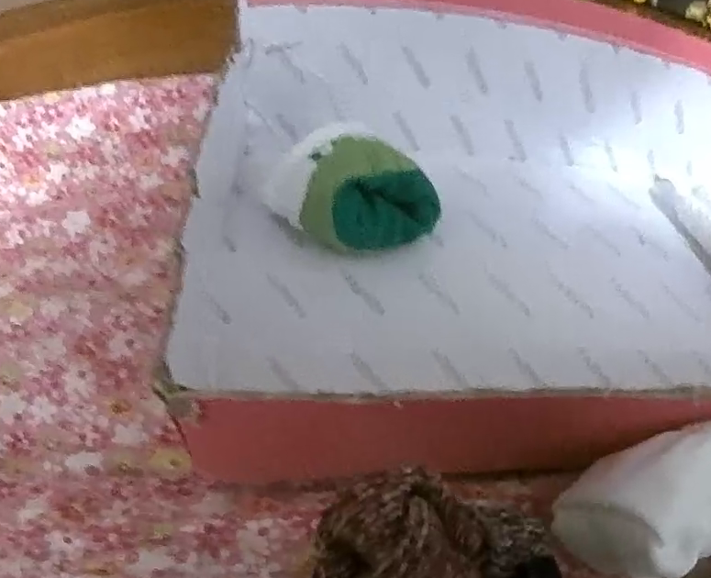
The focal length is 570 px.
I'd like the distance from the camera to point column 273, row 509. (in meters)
0.147 meters.

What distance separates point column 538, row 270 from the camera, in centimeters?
21.3 centimeters or so.

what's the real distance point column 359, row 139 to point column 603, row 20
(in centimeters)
Looks like 11.9 centimeters.

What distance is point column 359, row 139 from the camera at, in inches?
The camera is 7.9 inches from point column 359, row 139.

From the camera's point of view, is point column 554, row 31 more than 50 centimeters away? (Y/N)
N

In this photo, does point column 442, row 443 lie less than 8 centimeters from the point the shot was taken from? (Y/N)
N

